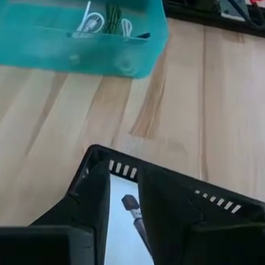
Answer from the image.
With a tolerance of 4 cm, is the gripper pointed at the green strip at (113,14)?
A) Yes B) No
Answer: B)
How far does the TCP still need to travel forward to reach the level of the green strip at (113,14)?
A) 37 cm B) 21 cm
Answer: A)
